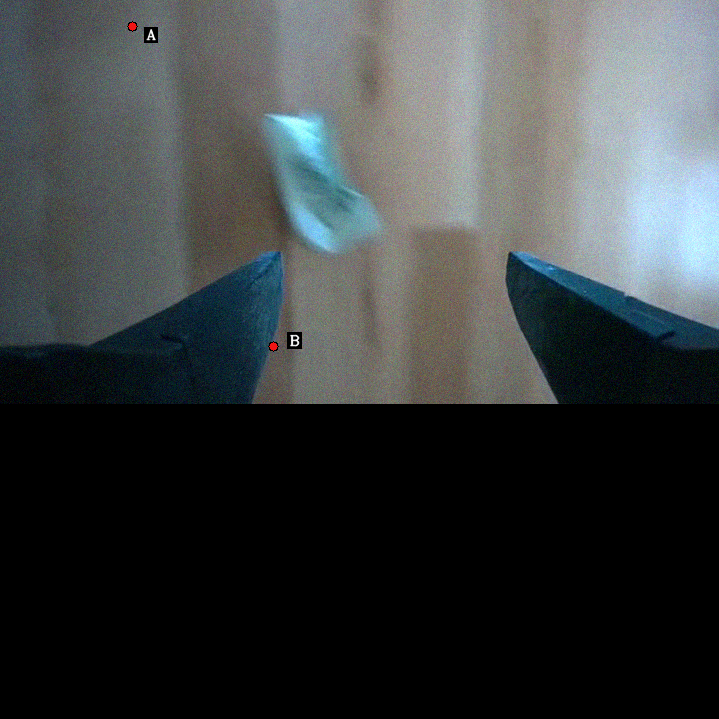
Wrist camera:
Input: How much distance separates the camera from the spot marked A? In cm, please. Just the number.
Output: 14.2
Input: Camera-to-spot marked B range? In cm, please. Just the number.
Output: 16.7
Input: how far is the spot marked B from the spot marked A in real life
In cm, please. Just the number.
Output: 14.7
